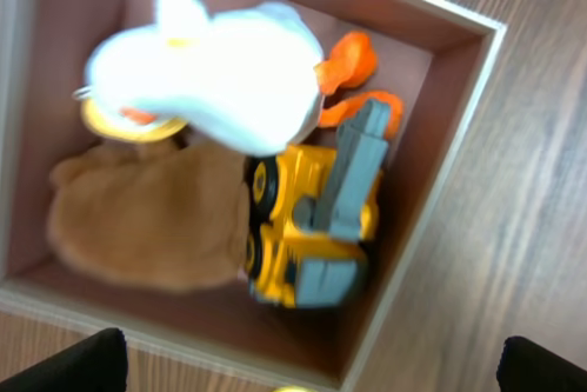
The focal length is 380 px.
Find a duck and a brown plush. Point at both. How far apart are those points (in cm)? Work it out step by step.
Duck: at (227, 72), depth ≈ 17.5 cm
Brown plush: at (149, 213), depth ≈ 18.6 cm
Difference in the image plane ≈ 7.6 cm
Depth difference = 18.6 − 17.5 = 1.1 cm
Straight-line distance = √(difference in the image plane² + depth difference²) = √(7.6² + 1.1²) = 7.7 cm
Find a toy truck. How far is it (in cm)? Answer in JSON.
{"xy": [314, 184], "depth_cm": 19.8}
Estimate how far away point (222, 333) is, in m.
0.212
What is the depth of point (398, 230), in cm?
19.5
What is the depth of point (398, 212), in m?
0.202
